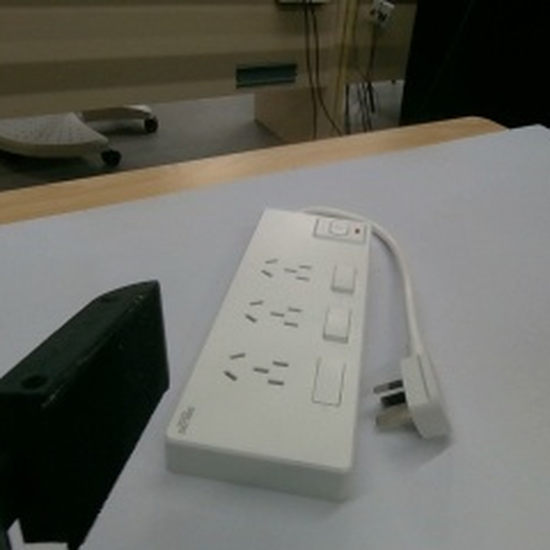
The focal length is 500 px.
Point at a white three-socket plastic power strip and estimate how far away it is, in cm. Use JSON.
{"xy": [283, 344], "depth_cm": 27.5}
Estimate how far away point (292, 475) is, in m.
0.22
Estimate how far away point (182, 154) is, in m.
1.86
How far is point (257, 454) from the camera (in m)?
0.22
